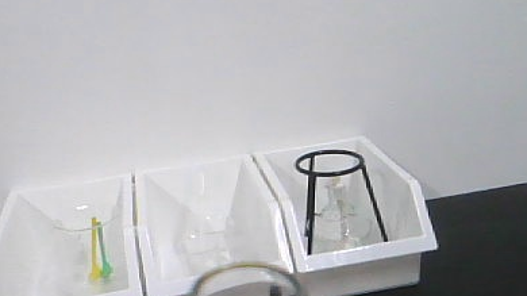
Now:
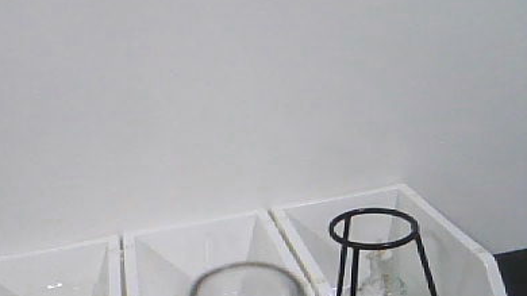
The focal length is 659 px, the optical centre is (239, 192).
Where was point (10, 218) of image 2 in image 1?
[45, 156]
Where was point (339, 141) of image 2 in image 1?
[309, 99]
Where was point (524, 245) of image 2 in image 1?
[466, 190]
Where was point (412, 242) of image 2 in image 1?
[359, 172]
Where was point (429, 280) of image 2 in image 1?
[374, 205]
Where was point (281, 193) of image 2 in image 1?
[262, 142]
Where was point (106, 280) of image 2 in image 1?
[120, 205]
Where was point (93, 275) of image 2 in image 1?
[111, 203]
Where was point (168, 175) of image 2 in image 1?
[170, 124]
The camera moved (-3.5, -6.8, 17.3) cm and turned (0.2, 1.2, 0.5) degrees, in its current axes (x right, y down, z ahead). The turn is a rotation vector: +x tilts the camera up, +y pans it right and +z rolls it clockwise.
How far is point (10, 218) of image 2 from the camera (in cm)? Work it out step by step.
In image 1: (45, 156)
Lens distortion: small
Corrected for the turn = (45, 156) rotated by (-0.2, -1.2, -0.5) degrees = (30, 160)
Shift in y = 160 − 218 = -58 px
Pixels from centre = 160 − 192 = -32 px
Depth = (focal length × move down − pixels from centre × move ahead) / shift = (659 × (-6.8) − (-32) × 17.3) / (-58) = (-4481.2 − (-553.6)) / (-58) = -3927.6 / (-58) = 67.7 cm
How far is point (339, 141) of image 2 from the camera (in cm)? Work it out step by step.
In image 1: (309, 99)
Lens distortion: small
Corrected for the turn = (309, 99) rotated by (-0.2, -1.2, -0.5) degrees = (294, 101)
Shift in x = 294 − 339 = -45 px
Pixels from centre = 294 − 239 = 55 px
Depth = (focal length × move right − pixels from centre × move ahead) / shift = (659 × (-3.5) − 55 × 17.3) / (-45) = (-2306.5 − 951.5) / (-45) = -3258 / (-45) = 72.4 cm
